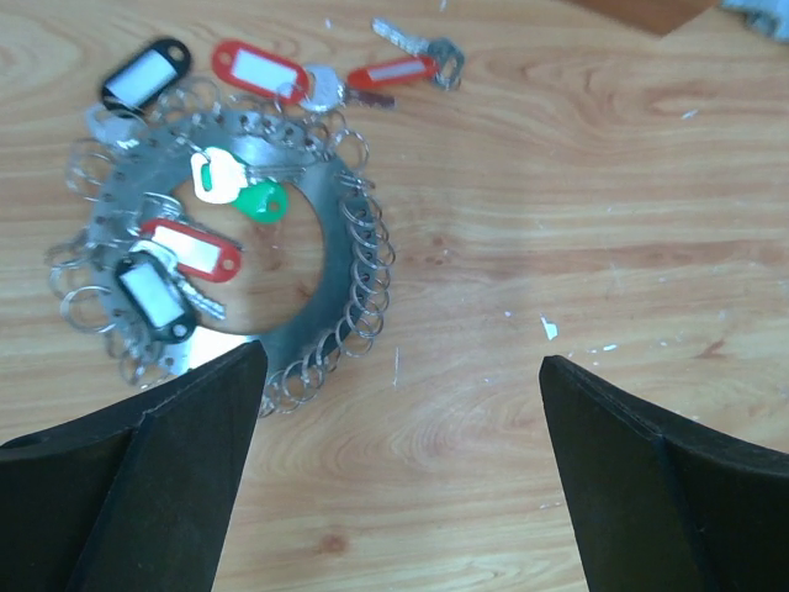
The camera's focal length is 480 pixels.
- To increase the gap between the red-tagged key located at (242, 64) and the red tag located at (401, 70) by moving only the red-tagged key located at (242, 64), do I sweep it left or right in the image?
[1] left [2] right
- 1
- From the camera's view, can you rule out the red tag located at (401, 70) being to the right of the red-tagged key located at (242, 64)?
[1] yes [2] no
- 2
